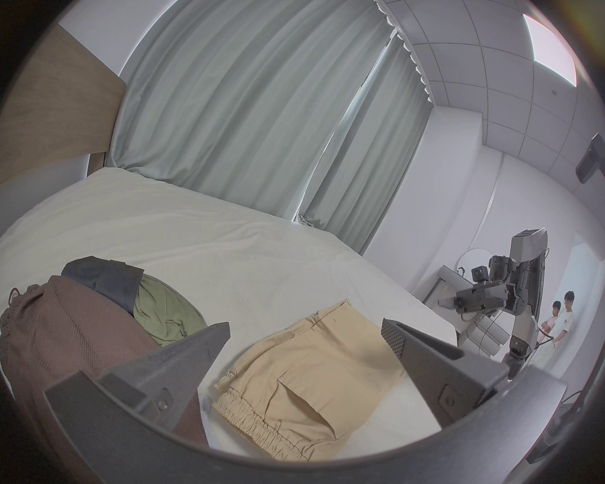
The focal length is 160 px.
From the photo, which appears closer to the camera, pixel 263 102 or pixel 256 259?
pixel 256 259

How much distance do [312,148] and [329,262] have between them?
91.6 cm

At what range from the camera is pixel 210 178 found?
938 mm

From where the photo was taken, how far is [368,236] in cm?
221.7

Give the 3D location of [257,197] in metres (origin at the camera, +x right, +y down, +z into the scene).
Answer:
(-0.337, -0.343, 1.196)

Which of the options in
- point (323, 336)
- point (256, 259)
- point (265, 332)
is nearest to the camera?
point (265, 332)

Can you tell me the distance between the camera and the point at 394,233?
2050mm

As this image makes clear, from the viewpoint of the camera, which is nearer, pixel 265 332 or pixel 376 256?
pixel 265 332

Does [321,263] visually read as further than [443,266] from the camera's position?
No

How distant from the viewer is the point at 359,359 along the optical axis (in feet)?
1.031

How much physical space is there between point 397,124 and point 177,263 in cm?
227.7

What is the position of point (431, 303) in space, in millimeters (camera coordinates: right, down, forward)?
(2002, 953, 2021)

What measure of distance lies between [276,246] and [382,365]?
0.583m

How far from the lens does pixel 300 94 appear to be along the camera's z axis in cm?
90.7

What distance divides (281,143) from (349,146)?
0.636m

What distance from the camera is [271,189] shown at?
4.010ft

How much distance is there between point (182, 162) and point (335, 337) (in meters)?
1.128

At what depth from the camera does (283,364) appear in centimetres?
20.0

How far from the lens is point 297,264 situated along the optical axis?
2.154ft

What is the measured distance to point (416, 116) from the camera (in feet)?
5.078

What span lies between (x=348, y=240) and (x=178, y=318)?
6.506ft

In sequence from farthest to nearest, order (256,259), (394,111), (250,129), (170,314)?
1. (394,111)
2. (250,129)
3. (256,259)
4. (170,314)

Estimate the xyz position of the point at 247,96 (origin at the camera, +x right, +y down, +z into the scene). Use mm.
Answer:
(-347, -925, 791)
